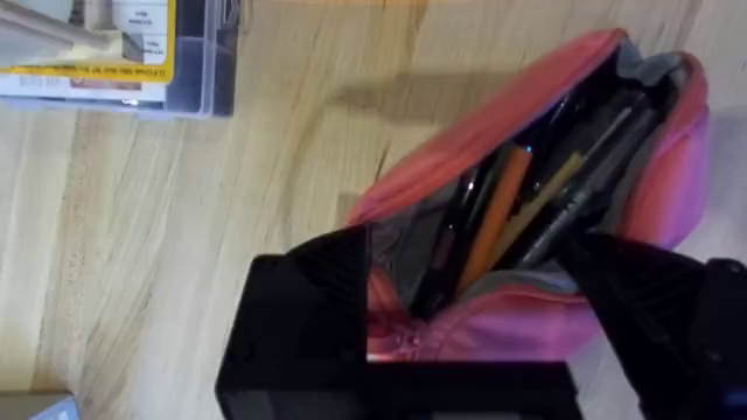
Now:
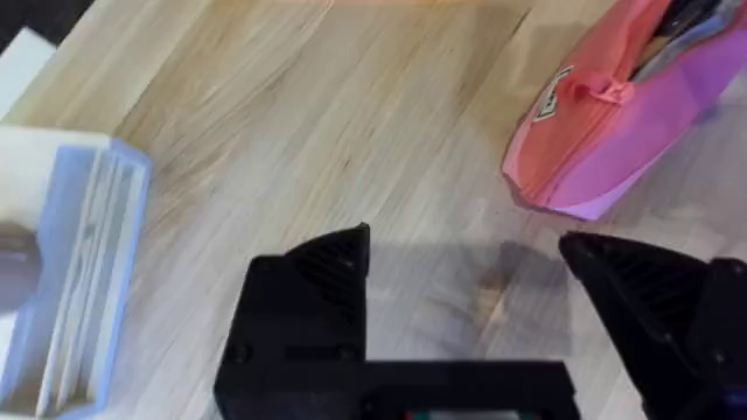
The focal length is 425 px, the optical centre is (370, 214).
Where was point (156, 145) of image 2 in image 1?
[71, 379]
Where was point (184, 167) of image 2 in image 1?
[101, 397]
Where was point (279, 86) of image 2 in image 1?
[152, 299]
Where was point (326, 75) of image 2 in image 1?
[190, 278]
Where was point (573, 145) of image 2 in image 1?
out of view
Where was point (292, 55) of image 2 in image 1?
[152, 261]
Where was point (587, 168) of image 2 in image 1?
out of view
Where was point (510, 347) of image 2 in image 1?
out of view
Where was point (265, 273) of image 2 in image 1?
on the gripper
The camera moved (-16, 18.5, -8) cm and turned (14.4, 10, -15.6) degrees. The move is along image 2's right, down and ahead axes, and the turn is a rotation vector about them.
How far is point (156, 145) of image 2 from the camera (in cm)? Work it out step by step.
Match in image 1: (71, 379)
Lens distortion: small
Corrected for the turn = (71, 379) rotated by (-14.4, -10, 15.6) degrees = (-174, 429)
Parallax in x = -174 - 156 = -330 px
Pixels from centre = -174 - 370 = -544 px
Depth = (focal length * move right - pixels from centre * move ahead) / parallax = (425 * (-16) - (-544) * (-8)) / (-330) = (-6800 - 4352) / (-330) = -11152 / (-330) = 33.8 cm
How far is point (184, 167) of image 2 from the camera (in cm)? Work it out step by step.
Match in image 1: (101, 397)
Lens distortion: small
Corrected for the turn = (101, 397) rotated by (-14.4, -10, 15.6) degrees = (-143, 463)
Parallax in x = -143 - 184 = -327 px
Pixels from centre = -143 - 370 = -513 px
Depth = (focal length * move right - pixels from centre * move ahead) / parallax = (425 * (-16) - (-513) * (-8)) / (-327) = (-6800 - 4104) / (-327) = -10904 / (-327) = 33.3 cm
